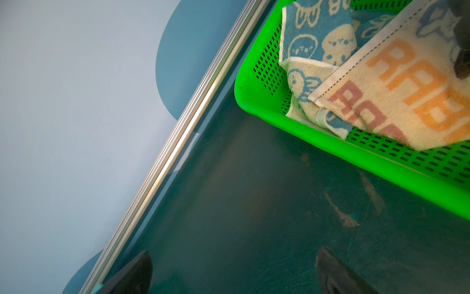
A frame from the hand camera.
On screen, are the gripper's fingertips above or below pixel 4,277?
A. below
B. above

B

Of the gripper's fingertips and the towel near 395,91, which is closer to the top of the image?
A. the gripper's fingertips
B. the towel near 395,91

B

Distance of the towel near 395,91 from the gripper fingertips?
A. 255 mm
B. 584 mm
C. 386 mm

A

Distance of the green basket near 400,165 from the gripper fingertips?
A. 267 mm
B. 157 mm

B

